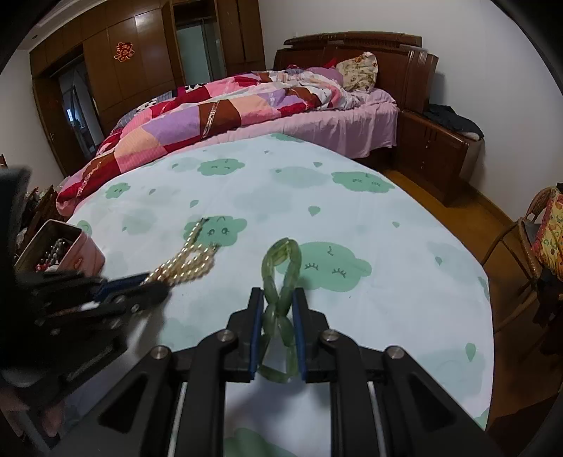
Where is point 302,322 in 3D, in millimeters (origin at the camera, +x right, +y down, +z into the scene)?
(12, 36, 88)

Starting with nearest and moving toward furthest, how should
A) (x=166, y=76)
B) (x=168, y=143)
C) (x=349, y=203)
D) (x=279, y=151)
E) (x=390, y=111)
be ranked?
(x=349, y=203) < (x=279, y=151) < (x=168, y=143) < (x=390, y=111) < (x=166, y=76)

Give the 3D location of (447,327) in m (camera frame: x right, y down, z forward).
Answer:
(0.116, 0.059, 0.101)

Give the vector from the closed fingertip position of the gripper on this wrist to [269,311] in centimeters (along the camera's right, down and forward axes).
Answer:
(-0.4, 0.1, -1.8)

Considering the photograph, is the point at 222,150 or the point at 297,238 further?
the point at 222,150

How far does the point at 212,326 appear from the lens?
0.14 metres

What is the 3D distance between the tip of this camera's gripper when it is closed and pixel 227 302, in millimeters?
40

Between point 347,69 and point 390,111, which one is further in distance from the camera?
point 347,69

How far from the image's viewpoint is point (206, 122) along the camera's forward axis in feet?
2.50

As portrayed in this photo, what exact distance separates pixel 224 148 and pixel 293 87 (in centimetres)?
102.4

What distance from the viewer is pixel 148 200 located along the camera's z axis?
249 millimetres

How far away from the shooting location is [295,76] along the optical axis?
116.8cm

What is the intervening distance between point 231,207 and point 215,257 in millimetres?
63

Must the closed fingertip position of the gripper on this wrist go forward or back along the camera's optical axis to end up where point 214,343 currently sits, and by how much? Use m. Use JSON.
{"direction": "back", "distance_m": 0.057}

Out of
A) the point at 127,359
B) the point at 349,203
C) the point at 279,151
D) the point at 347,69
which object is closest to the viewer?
the point at 127,359

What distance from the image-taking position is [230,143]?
325 millimetres

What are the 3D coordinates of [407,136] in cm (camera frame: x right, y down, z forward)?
(84.8, -66.1, 107.1)

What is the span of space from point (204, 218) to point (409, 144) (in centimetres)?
140.7

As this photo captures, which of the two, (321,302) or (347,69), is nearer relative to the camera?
(321,302)

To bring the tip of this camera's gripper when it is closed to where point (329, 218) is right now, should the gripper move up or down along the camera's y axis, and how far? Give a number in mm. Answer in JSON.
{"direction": "up", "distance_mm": 56}

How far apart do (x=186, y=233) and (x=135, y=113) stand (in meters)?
1.81

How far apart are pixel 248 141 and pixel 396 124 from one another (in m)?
1.28

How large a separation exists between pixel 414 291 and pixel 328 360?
3.83 inches

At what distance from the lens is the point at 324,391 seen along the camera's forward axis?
0.10 metres

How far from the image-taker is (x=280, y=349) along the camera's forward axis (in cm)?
11.2

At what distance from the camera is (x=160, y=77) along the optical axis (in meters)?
2.00

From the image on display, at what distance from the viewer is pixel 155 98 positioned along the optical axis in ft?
4.78
